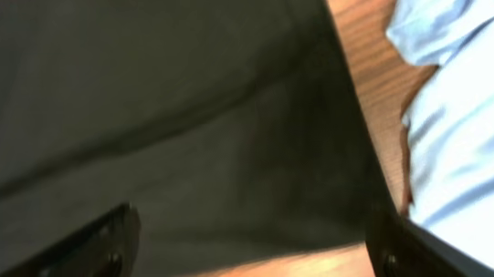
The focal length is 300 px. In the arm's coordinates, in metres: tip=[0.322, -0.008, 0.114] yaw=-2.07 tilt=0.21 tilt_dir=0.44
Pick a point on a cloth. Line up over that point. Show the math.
Cloth: at (468, 25)
Where the gripper would land: (281, 112)
Offset right in the picture: about 0.099 m
Offset up in the picture: about 0.059 m
Picture right, in the arm's axes = (cos(yaw), sin(yaw)) = (cos(-2.07), sin(-2.07)) = (-0.479, -0.878)
Picture up, in the arm's axes = (-sin(yaw), cos(yaw)) = (0.878, -0.479)
Move = offset right * picture right + offset up * picture up = 0.099 * (-0.479, -0.878) + 0.059 * (0.878, -0.479) = (0.004, -0.115) m
Target = tip + move = (0.322, -0.008) + (0.004, -0.115) = (0.326, -0.123) m
Distance to move = sqrt(0.004^2 + (-0.115)^2) = 0.115 m
Lined up already (within 0.02 m)? 0.115 >= 0.02, so no
